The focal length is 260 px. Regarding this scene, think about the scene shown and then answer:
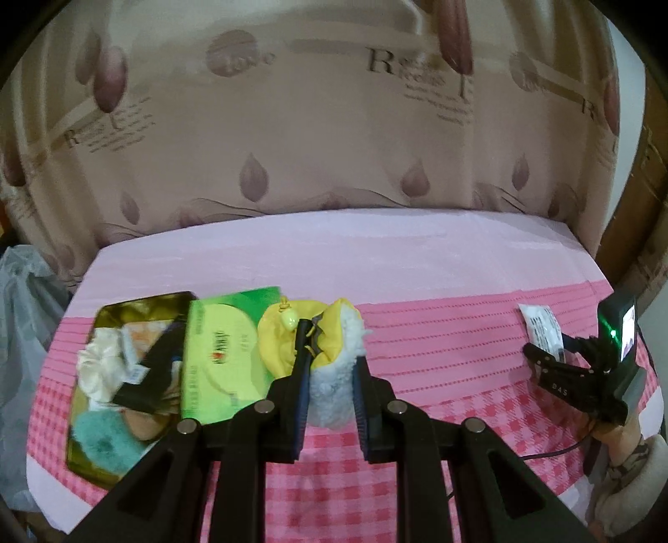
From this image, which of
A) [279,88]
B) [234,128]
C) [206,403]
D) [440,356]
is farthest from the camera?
[234,128]

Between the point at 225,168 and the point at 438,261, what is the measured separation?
0.372m

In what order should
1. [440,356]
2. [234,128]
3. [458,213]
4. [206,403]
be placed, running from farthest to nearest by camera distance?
1. [458,213]
2. [234,128]
3. [440,356]
4. [206,403]

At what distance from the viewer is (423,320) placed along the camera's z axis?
290 mm

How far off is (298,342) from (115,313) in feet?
1.066

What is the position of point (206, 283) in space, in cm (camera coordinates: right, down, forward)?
(-18.0, -0.5, 34.4)

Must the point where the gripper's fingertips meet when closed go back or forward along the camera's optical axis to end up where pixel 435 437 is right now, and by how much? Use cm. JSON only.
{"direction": "back", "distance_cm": 7.3}

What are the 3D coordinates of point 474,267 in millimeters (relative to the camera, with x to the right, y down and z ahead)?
(220, -29, 345)

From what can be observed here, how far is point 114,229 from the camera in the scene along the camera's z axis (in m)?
0.423

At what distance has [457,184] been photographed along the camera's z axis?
399mm

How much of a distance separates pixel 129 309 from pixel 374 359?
1.046ft

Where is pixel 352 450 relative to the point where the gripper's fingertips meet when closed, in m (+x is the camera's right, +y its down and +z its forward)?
(0.021, 0.113, 0.067)

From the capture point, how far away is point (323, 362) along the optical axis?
10.7 centimetres

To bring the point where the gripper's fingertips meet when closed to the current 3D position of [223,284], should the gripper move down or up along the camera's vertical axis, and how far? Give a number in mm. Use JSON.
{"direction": "up", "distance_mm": 38}

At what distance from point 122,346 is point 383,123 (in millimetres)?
460

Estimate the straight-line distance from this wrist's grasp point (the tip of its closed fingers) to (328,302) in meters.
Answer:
0.183

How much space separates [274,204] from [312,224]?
0.266ft

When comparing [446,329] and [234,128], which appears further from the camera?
[234,128]

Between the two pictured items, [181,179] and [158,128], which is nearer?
[158,128]

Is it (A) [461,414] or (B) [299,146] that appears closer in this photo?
(A) [461,414]

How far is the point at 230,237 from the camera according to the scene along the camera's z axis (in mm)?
411

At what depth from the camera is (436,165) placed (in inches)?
14.78

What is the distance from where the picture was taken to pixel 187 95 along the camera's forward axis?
26.1 centimetres

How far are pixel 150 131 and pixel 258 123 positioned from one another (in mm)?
193

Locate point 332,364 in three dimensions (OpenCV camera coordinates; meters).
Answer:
(0.001, 0.033, 0.106)

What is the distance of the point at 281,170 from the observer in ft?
1.267

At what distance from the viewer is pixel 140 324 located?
0.241 meters
